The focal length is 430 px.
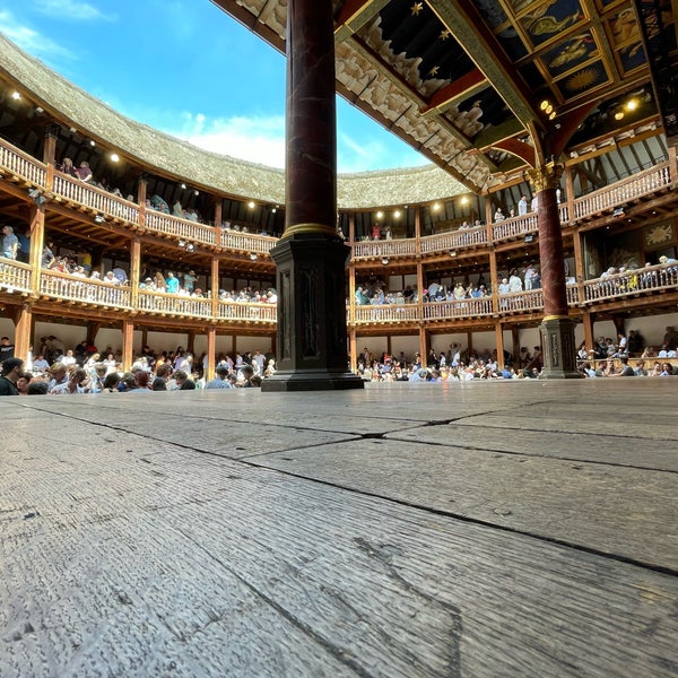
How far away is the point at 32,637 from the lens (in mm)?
246

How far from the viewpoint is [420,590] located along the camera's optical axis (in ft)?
0.94

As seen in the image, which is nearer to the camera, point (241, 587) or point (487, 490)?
point (241, 587)

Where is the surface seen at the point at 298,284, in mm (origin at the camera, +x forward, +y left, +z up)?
(3250, 301, 412)

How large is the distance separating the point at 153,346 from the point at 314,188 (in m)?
14.1

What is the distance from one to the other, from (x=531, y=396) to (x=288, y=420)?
1.52 m

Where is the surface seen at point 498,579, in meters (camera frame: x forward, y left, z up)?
(0.30, -0.11, -0.16)

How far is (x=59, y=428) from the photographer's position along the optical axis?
121 centimetres

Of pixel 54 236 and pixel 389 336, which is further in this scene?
pixel 389 336

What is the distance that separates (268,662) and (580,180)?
18.3 metres

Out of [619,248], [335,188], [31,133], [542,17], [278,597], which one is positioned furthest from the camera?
[619,248]

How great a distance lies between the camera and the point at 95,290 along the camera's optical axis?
1181cm

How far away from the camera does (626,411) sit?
1.35m

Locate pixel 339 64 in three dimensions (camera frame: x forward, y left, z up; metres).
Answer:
(6.29, -0.01, 3.98)

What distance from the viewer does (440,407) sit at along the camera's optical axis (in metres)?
1.64

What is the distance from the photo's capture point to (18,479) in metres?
0.62

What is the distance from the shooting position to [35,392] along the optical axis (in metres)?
4.98

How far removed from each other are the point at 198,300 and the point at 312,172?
11934 mm

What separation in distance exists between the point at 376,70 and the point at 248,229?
1290 centimetres

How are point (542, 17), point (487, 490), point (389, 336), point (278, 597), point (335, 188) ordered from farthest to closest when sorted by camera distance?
1. point (389, 336)
2. point (542, 17)
3. point (335, 188)
4. point (487, 490)
5. point (278, 597)

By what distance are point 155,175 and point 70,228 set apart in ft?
11.2

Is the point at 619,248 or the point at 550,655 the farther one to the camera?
the point at 619,248

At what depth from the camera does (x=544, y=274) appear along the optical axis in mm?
7145
